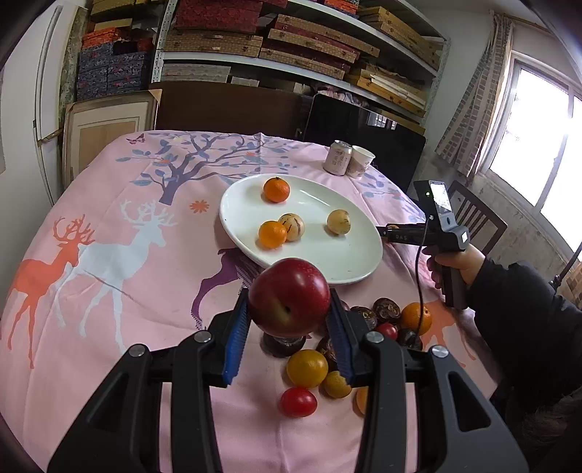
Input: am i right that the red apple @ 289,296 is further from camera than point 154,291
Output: no
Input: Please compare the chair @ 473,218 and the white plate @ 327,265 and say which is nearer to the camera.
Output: white plate
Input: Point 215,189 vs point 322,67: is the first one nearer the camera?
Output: yes
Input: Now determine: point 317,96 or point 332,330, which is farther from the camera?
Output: point 317,96
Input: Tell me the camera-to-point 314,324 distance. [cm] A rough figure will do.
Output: 10
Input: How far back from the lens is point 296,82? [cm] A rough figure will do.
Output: 114
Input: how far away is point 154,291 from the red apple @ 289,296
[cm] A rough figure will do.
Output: 19
